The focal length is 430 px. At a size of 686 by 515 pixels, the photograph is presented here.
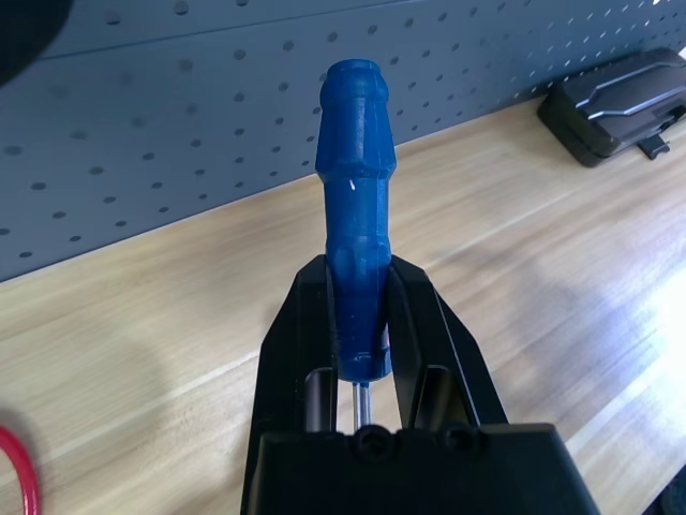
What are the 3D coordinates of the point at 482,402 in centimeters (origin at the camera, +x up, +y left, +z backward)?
(-2.7, -2.6, -7.8)

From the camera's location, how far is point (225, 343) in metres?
0.247

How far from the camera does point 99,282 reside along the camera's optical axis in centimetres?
25.1

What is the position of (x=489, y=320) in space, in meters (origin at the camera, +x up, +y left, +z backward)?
(-0.041, -0.101, -0.290)

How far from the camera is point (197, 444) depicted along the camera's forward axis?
0.727 feet

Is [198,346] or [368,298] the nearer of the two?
[368,298]

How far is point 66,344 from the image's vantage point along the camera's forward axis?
232 millimetres

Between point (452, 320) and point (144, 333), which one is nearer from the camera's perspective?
point (452, 320)

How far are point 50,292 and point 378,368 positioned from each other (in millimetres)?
217

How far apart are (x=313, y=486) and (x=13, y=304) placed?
258 mm

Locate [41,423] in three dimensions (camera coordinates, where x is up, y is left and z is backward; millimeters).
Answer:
(-83, 153, -213)

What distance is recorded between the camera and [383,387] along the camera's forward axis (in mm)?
255

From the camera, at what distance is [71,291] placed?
247 mm

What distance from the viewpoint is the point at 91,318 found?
24.1 centimetres

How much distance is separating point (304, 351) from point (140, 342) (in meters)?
0.187

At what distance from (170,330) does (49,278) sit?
3.16 inches

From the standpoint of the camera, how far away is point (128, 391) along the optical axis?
8.94 inches

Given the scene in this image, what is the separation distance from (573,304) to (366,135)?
10.25 inches

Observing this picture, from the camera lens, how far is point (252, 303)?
0.261m

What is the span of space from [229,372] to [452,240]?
0.183m

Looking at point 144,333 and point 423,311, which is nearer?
point 423,311
